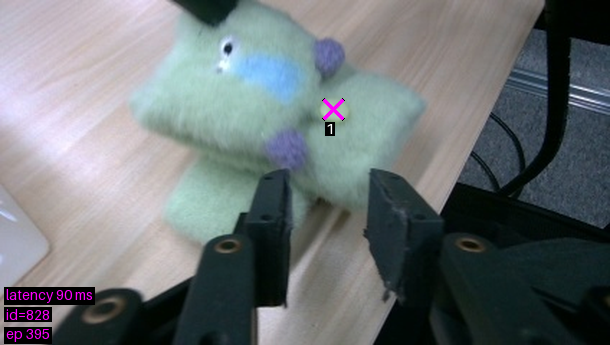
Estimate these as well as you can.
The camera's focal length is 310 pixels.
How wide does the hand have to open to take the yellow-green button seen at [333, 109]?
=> 0.012 metres.
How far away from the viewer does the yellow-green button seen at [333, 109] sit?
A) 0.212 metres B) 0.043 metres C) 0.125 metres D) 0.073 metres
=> C
